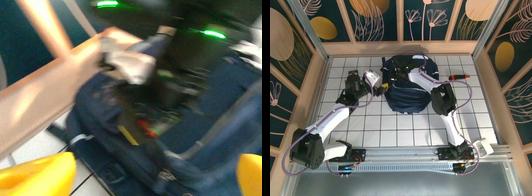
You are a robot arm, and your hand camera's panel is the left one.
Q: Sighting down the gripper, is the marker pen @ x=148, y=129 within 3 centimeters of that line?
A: No
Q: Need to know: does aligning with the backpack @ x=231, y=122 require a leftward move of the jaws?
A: No
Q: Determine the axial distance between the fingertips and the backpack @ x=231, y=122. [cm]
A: 15 centimeters
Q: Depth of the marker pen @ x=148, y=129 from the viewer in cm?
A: 19 centimeters
